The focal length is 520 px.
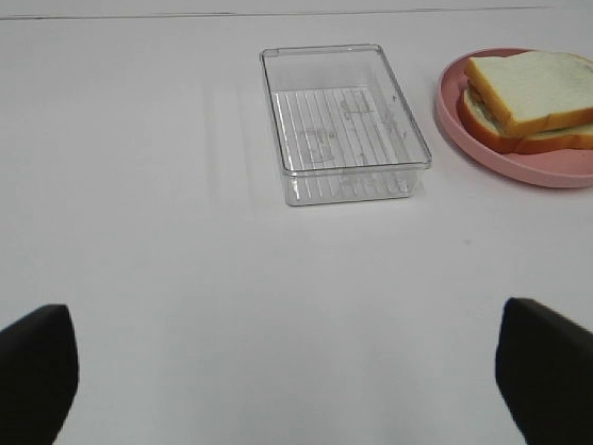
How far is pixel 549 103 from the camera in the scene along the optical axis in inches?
20.26

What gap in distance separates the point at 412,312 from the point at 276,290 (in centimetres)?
10.8

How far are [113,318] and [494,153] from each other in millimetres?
371

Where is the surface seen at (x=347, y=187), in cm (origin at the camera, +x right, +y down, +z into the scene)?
(4.6, -3.1, 47.4)

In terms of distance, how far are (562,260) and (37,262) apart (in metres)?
0.437

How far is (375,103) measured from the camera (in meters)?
0.581

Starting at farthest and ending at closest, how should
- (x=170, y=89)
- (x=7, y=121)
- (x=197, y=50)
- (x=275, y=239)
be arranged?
(x=197, y=50) → (x=170, y=89) → (x=7, y=121) → (x=275, y=239)

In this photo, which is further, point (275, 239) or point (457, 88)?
point (457, 88)

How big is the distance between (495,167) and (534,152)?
0.180 ft

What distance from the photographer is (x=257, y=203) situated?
480 millimetres

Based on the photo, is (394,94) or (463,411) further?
(394,94)

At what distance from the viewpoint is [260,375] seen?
37.7 cm

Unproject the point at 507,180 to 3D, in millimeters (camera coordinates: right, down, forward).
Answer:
(205, -41, 518)

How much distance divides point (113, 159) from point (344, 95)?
26.0cm

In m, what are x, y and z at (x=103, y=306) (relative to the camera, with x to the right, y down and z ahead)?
(-0.147, 0.064, 0.404)

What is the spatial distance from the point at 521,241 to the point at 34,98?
0.506 metres

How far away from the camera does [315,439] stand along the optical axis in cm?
35.2

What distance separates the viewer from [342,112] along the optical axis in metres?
0.571

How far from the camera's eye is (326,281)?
43.0cm

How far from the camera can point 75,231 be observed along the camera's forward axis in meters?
0.447

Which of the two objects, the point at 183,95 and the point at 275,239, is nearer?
the point at 275,239

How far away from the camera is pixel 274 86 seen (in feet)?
1.927

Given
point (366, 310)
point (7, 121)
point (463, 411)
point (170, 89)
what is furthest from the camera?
point (170, 89)
